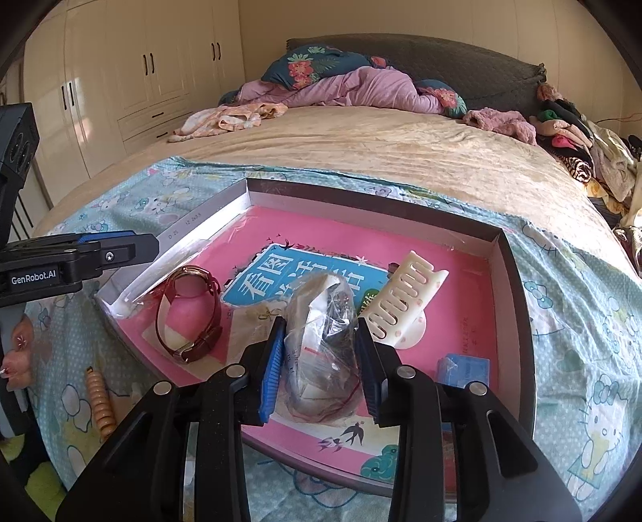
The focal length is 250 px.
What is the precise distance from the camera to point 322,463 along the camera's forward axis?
0.318 ft

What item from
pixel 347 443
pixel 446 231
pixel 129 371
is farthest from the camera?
pixel 446 231

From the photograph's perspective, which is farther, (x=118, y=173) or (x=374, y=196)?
(x=118, y=173)

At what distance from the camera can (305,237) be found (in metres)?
0.246

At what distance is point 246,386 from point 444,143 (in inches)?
27.85

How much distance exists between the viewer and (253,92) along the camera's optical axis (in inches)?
42.97

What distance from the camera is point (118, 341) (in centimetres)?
14.7

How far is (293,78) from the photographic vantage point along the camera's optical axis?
3.390ft

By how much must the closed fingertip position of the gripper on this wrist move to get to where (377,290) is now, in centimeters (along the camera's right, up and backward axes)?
(4.4, 1.6, -5.6)

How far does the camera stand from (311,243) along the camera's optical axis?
238mm

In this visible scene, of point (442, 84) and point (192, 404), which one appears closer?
point (192, 404)

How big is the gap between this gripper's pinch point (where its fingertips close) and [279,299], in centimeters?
5.9

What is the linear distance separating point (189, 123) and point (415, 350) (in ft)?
3.758

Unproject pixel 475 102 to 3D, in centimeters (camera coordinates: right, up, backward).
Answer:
(108.4, 111.5, -117.2)

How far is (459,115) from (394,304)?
1.421 m

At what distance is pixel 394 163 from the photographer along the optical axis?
412 mm

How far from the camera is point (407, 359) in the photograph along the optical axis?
0.142m

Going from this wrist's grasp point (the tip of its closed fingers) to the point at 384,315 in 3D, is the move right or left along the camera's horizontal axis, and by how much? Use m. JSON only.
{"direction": "right", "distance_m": 0.033}

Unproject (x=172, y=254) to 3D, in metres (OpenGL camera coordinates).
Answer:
(-0.145, 0.009, -0.213)

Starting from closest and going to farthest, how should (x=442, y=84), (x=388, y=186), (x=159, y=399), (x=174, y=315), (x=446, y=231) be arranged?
1. (x=159, y=399)
2. (x=174, y=315)
3. (x=446, y=231)
4. (x=388, y=186)
5. (x=442, y=84)

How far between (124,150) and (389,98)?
6.678 ft

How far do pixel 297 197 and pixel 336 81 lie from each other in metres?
1.242

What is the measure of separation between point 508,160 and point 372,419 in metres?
0.775

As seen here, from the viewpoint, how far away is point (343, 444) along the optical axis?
4.11 inches

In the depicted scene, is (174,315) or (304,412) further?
(174,315)

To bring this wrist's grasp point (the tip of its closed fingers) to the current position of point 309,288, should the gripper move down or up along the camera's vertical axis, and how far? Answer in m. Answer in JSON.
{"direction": "up", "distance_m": 0.025}

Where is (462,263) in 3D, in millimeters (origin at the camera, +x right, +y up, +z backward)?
(137, 0, -207)
